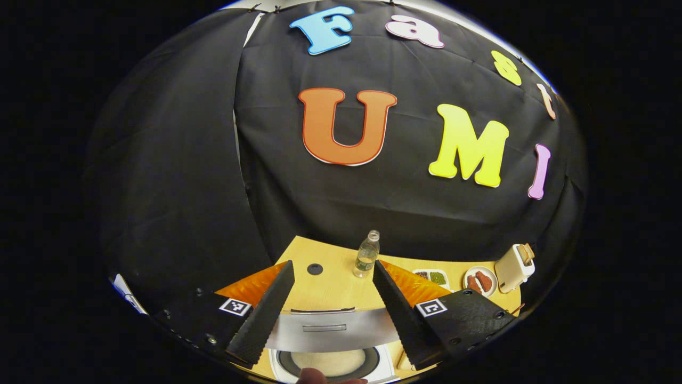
**Question:** Could you estimate how far point column 285, row 109 is from the camera?
**Answer:** 48.8 centimeters

**Question:** I need to know if point column 368, row 106 is closer than 70 centimeters to the camera.
**Answer:** Yes

**Question:** How much distance separates the camera from point column 201, row 145?
**Answer:** 39.4 centimeters

**Question:** Estimate the distance from the camera to point column 427, row 179.
**Answer:** 50.0 centimeters

**Question:** How far is point column 349, row 253 from me, looking through this camera?
**Answer:** 55.6 centimeters

